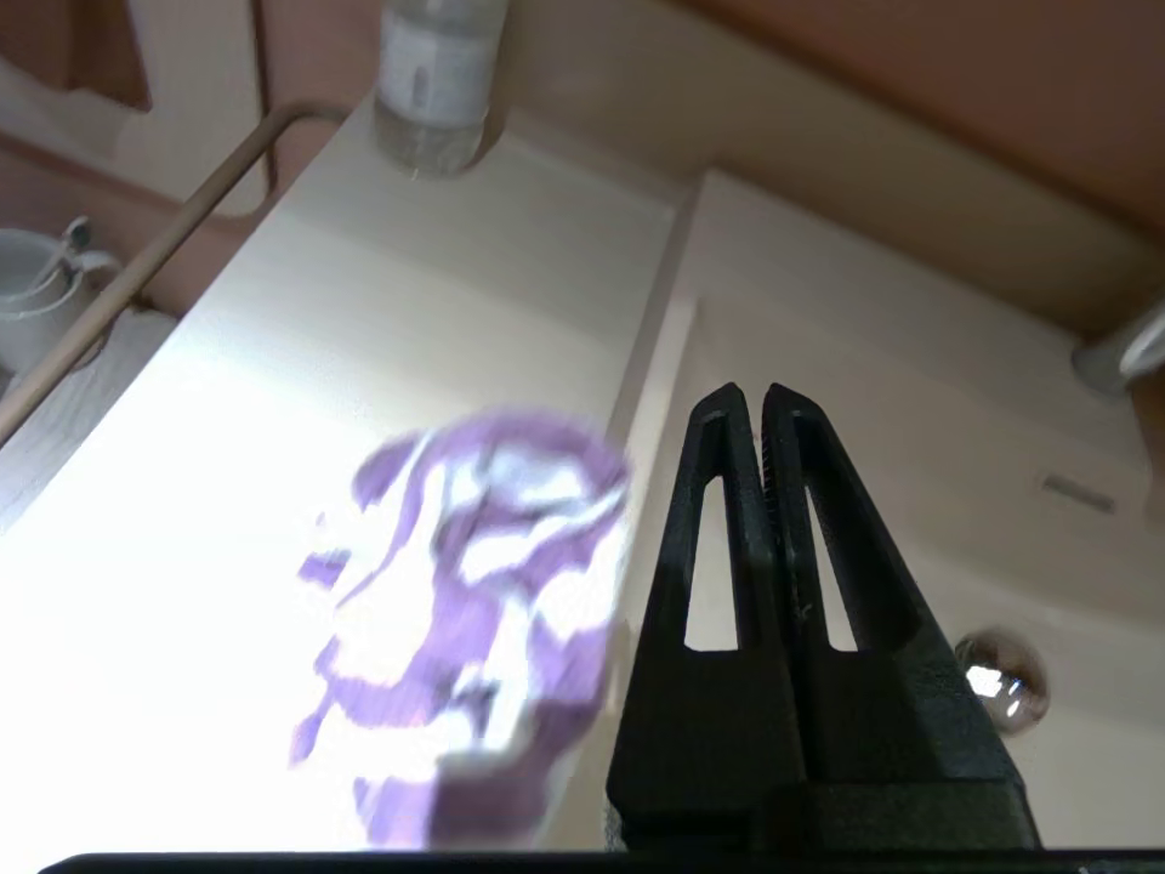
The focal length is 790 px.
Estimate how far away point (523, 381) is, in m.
0.44
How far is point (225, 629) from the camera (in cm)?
32.1
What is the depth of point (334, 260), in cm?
44.4
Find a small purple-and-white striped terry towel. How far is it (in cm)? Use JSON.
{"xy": [465, 562], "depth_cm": 28.8}
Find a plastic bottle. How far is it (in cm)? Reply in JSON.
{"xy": [421, 62], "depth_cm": 43.8}
